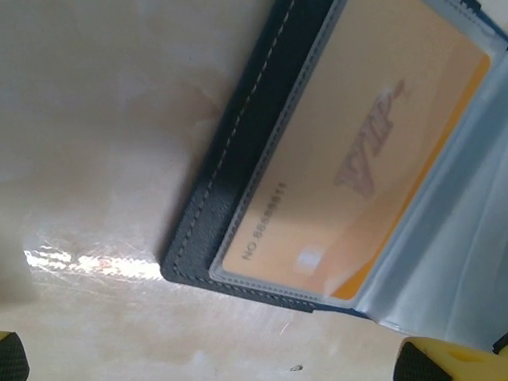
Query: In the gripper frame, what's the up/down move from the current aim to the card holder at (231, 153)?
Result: up 39 millimeters
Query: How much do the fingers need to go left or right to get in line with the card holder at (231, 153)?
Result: right 6 millimeters
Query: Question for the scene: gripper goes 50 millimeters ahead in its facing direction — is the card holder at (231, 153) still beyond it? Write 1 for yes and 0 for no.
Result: 0
